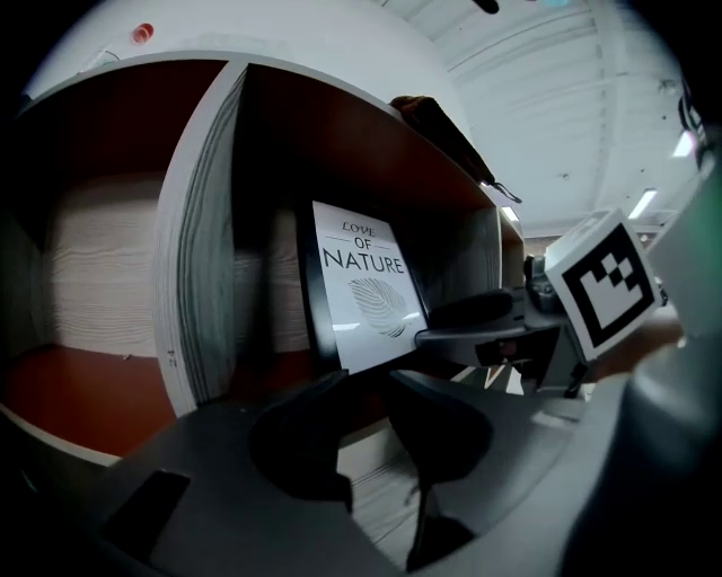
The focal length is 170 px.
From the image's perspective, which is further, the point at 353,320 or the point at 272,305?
the point at 272,305

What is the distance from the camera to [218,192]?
3.15 inches

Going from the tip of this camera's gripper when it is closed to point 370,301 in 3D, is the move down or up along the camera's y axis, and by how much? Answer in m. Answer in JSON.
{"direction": "up", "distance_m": 0.040}

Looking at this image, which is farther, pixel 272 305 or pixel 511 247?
pixel 511 247

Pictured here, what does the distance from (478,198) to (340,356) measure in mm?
252

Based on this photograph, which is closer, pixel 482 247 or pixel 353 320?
pixel 353 320

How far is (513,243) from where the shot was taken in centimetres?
34.8

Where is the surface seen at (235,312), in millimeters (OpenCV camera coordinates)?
(-135, 27, 153)

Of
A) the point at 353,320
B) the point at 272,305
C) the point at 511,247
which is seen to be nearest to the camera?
the point at 353,320

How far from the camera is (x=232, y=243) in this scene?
146 millimetres

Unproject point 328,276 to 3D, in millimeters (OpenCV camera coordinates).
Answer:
(-30, -9, 146)

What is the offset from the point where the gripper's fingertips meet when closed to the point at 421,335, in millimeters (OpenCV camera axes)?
(50, -6, 51)

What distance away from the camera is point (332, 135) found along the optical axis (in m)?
0.11

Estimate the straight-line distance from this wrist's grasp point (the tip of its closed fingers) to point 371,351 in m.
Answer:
0.03

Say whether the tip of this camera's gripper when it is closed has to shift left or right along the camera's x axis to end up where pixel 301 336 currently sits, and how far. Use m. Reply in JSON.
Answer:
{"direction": "left", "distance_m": 0.082}

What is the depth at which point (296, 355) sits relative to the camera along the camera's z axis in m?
0.18

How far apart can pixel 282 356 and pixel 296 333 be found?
0.03 meters

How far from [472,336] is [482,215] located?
0.665ft

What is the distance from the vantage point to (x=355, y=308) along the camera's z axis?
149mm

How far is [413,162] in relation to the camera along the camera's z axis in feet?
0.46

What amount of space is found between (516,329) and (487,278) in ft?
0.50

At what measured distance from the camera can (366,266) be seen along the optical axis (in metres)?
0.17

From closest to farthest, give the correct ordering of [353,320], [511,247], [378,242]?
1. [353,320]
2. [378,242]
3. [511,247]

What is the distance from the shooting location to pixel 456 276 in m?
0.26

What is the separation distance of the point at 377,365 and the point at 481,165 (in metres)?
0.22

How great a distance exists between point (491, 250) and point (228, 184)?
1.007ft

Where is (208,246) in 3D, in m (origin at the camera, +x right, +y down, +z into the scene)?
(-0.090, -0.024, 0.077)
